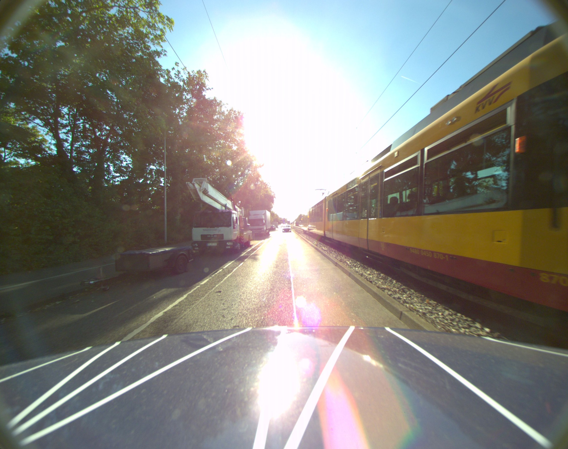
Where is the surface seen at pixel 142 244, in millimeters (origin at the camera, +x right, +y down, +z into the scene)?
(-8773, 1077, 12251)

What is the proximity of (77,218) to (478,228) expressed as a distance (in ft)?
41.6

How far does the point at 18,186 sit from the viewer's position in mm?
6787

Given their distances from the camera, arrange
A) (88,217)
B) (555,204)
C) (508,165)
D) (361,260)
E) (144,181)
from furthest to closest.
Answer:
(144,181)
(88,217)
(361,260)
(508,165)
(555,204)

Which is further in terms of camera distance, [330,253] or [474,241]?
[330,253]

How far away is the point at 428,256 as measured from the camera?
365 cm

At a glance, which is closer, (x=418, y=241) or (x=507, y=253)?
(x=507, y=253)

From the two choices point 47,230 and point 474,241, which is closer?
point 474,241

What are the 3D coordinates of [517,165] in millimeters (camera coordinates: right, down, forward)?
(2513, -662, 2155)

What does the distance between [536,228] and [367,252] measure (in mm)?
4543

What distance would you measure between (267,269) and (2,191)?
8.83 m

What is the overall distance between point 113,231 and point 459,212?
13.8 metres

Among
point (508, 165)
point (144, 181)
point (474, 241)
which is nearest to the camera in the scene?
point (474, 241)

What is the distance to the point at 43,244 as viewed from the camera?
8148 mm

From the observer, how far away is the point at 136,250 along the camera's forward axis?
11645mm

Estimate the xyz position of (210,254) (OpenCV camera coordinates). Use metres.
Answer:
(-4.46, 1.66, 11.97)

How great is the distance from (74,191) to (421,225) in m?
13.7

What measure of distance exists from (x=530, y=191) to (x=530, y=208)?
0.18 meters

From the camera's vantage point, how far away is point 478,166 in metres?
5.02

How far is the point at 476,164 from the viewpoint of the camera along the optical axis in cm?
511

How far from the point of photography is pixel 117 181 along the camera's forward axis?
16223mm

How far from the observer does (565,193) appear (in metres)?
1.91

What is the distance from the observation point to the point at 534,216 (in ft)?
6.95
